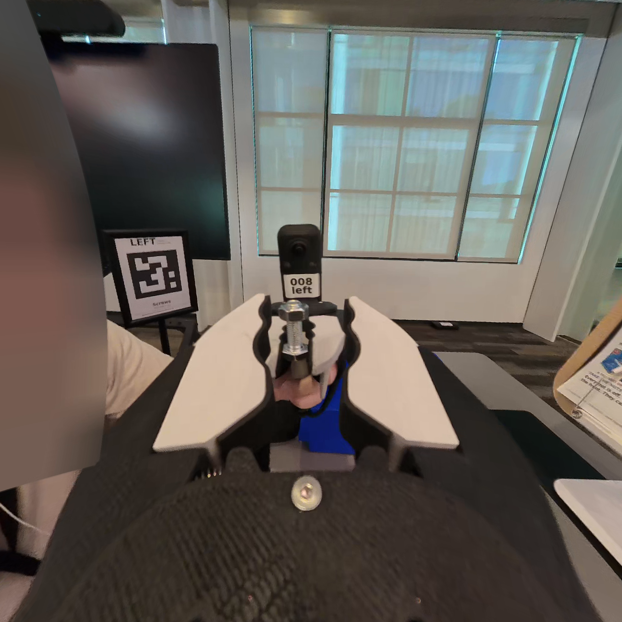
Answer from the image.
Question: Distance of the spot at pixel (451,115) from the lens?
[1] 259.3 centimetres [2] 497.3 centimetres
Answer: 1

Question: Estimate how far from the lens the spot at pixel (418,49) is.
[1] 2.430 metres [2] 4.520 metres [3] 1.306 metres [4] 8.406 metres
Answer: 1

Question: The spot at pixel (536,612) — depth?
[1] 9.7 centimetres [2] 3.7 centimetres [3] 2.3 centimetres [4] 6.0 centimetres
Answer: 2

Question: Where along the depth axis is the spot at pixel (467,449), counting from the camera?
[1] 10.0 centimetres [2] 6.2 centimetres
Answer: 2

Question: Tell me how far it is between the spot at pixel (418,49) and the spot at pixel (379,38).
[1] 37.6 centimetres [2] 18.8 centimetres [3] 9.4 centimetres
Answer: 1

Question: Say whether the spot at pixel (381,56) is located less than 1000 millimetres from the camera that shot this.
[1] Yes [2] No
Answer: 2

